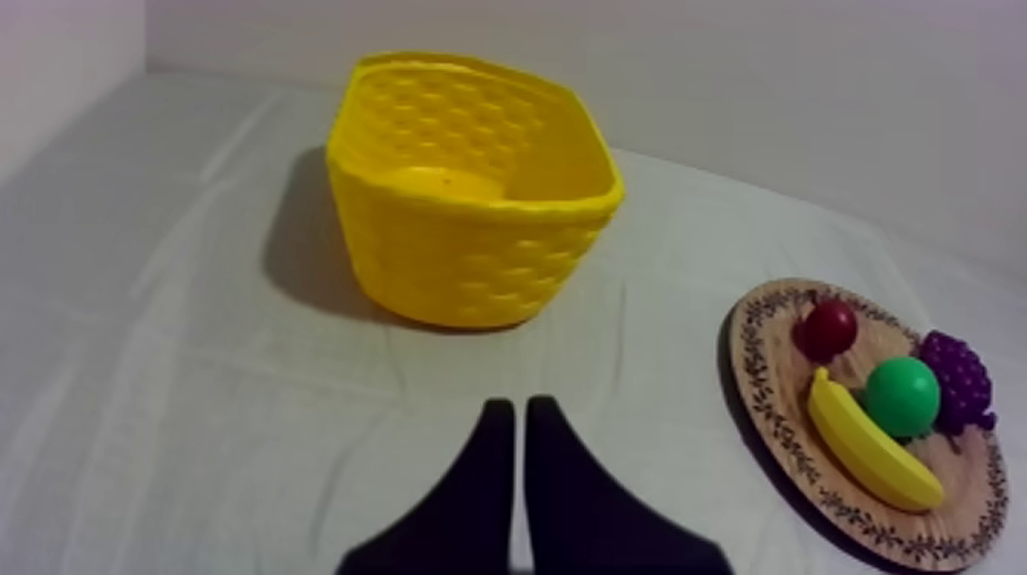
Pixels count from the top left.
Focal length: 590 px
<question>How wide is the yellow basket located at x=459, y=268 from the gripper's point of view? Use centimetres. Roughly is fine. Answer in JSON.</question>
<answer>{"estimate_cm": 17}</answer>
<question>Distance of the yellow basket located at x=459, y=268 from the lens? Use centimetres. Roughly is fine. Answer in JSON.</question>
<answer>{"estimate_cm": 36}</answer>
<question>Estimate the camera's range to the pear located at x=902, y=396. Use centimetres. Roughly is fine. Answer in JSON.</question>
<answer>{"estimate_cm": 38}</answer>
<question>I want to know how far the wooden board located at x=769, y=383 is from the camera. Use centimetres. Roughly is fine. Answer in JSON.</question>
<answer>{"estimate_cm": 43}</answer>
